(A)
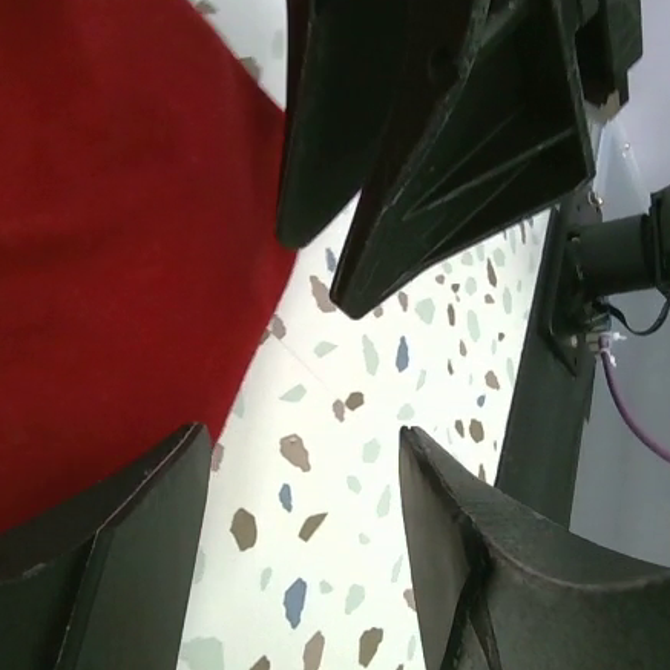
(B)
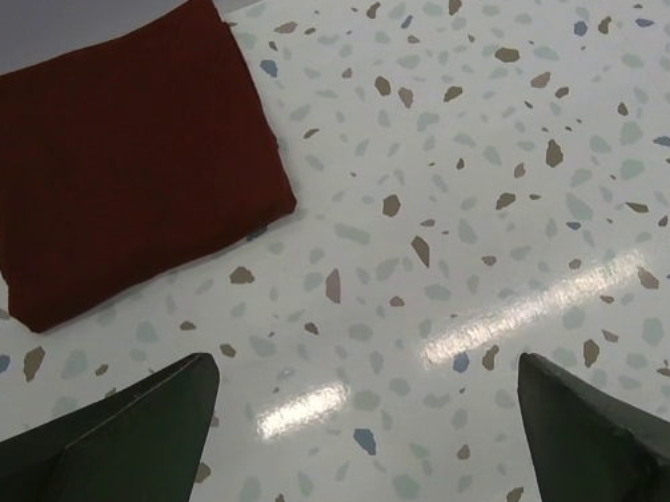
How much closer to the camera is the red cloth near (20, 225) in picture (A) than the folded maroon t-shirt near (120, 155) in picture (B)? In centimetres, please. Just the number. 25.4
